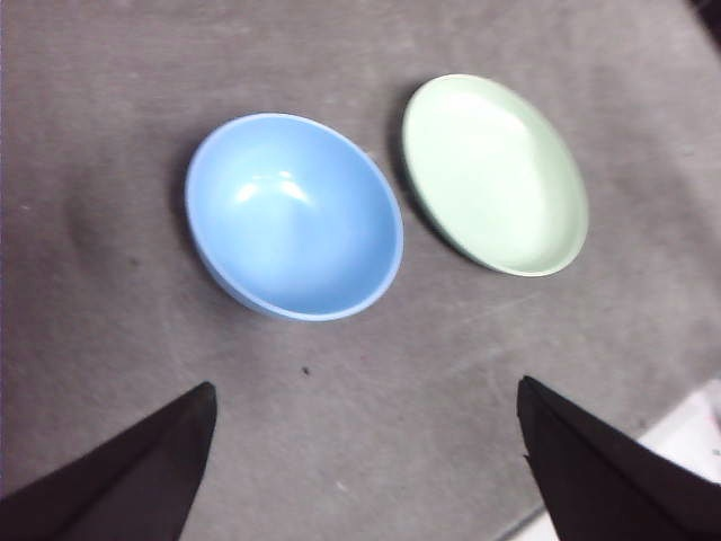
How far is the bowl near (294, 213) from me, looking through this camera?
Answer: roughly 36.2 cm
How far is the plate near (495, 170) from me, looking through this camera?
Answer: roughly 49.0 cm
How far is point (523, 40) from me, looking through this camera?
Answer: roughly 60.1 cm
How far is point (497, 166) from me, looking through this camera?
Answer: roughly 49.3 cm
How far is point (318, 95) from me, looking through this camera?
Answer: roughly 42.2 cm
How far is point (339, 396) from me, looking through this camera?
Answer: roughly 33.9 cm
